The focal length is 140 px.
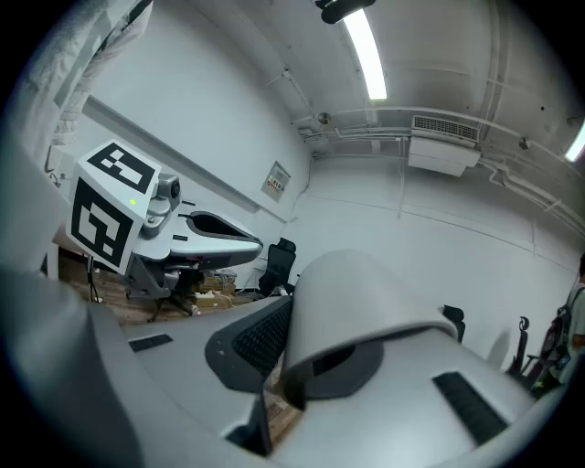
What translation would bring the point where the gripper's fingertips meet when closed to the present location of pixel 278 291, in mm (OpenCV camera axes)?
(-198, 745, 1617)

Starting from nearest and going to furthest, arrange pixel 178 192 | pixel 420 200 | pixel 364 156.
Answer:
pixel 178 192, pixel 420 200, pixel 364 156

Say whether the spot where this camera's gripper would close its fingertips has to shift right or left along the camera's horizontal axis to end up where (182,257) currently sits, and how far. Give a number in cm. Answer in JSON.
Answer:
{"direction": "left", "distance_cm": 10.1}

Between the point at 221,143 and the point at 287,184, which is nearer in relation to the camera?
the point at 221,143

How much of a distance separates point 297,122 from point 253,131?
2.897ft

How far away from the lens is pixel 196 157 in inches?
47.19

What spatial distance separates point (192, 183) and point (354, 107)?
2.32 metres

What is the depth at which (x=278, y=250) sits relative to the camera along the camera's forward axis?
6.756 ft

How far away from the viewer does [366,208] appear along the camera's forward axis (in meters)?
1.98

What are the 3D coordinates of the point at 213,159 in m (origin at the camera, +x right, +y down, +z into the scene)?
(-0.924, -0.819, 1.349)

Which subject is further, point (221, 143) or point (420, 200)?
point (420, 200)

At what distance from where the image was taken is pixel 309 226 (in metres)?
2.44

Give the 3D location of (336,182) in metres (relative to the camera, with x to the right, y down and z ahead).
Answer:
(0.789, -0.891, 2.396)

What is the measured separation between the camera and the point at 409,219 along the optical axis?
1.60 metres

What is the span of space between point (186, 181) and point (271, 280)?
62.56 inches

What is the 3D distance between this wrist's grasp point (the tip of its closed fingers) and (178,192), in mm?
163

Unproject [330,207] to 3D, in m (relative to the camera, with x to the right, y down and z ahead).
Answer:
(0.633, -0.411, 2.325)

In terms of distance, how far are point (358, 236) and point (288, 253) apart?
1.11 metres

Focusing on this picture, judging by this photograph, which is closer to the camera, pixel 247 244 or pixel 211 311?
pixel 247 244

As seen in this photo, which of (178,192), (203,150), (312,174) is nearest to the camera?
(178,192)

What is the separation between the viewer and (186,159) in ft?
3.84

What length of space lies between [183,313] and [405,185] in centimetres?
326.1

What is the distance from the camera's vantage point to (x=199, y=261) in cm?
12.5

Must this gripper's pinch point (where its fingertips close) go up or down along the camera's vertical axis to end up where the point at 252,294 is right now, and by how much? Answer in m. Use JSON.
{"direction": "down", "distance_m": 1.062}

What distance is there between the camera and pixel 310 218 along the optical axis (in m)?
2.47

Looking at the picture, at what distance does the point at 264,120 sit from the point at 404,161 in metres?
2.32

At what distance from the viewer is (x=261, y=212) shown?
215.8cm
